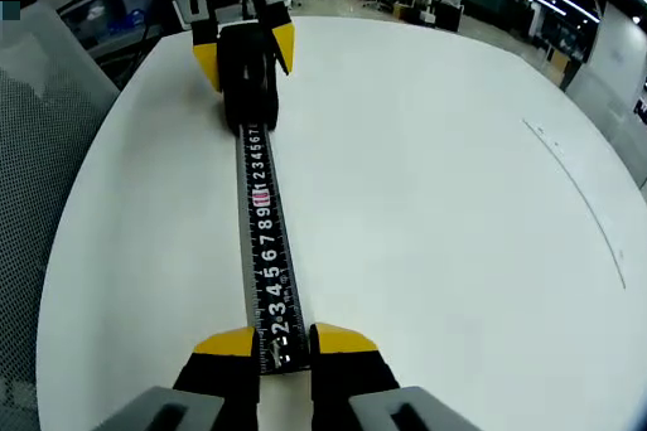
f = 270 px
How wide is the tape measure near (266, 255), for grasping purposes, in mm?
Roughly 25 mm

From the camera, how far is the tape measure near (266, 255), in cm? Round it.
Roughly 14 cm

